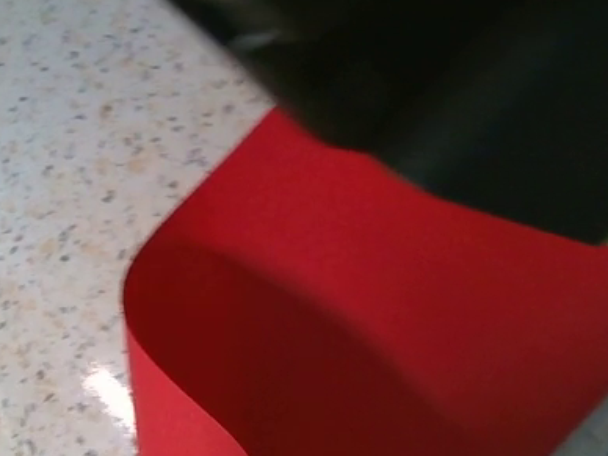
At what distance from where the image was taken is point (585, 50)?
0.206 ft

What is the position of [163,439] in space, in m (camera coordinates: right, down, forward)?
(-0.034, 0.051, 0.142)

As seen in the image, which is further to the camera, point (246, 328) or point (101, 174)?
point (101, 174)

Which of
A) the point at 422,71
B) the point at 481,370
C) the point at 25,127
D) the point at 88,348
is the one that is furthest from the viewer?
the point at 25,127

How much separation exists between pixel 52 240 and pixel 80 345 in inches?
1.25

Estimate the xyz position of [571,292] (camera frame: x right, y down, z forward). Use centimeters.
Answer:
(5.1, 1.2, 12.1)

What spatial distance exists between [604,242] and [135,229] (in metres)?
0.11

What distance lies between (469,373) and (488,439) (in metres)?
0.01

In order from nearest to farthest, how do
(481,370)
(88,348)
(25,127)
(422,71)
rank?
(422,71)
(481,370)
(88,348)
(25,127)

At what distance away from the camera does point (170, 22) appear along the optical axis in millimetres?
170

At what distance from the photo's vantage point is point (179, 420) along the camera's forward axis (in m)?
0.14

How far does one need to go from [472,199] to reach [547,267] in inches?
2.54

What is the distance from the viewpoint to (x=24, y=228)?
0.17m

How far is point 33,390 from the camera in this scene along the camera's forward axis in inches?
6.31

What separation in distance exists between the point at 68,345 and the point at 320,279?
7.3 centimetres

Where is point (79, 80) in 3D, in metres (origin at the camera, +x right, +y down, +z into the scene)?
(-0.065, -0.043, 0.177)

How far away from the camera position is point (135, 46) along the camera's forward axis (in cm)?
17.2

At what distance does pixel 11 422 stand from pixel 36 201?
0.06 metres

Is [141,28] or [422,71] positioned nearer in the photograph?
[422,71]

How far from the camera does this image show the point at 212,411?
0.455ft

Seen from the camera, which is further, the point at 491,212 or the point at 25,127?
the point at 25,127

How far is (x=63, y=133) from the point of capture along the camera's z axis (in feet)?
0.57

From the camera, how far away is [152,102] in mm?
167
